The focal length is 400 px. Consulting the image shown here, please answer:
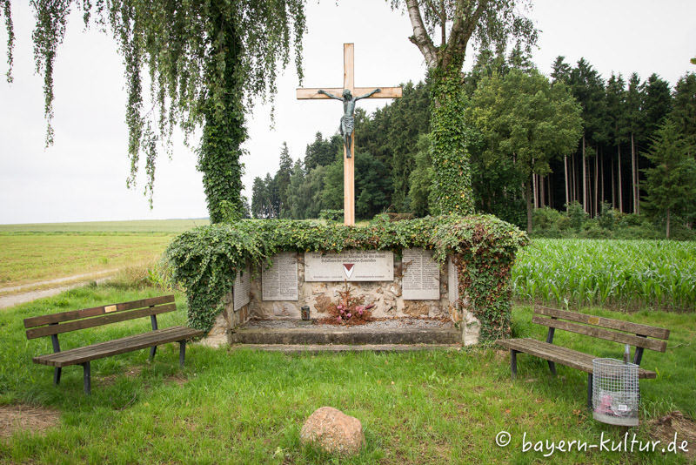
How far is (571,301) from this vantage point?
8.73 metres

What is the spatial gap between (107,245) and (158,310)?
26051mm

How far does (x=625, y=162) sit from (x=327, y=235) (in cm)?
4338

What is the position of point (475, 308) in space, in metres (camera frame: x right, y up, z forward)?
(1.85, -1.10, 5.75)

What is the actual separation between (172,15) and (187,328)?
5297mm

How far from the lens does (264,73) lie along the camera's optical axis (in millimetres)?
8328

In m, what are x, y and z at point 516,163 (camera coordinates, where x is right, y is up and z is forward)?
(13.04, 5.36, 30.77)

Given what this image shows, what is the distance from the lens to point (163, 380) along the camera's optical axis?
4.71 meters

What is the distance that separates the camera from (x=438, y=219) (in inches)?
266

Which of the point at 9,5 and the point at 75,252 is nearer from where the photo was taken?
the point at 9,5

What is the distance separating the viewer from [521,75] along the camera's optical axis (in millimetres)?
31125

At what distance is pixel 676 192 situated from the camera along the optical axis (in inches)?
1036

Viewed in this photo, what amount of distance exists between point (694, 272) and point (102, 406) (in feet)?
35.3

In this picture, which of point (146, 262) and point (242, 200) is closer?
point (242, 200)

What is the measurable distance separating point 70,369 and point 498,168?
3075cm

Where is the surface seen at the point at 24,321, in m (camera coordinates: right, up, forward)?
(-3.42, -0.94, 4.20)

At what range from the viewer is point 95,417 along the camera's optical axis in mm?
3664

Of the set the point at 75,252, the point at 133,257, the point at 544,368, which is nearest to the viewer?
the point at 544,368

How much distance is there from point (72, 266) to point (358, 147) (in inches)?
1241

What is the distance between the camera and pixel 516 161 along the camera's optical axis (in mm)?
31656

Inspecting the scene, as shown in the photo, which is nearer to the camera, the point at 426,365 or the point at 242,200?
the point at 426,365

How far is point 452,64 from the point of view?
771cm

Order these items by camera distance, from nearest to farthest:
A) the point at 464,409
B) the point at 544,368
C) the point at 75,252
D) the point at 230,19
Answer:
the point at 464,409 < the point at 544,368 < the point at 230,19 < the point at 75,252
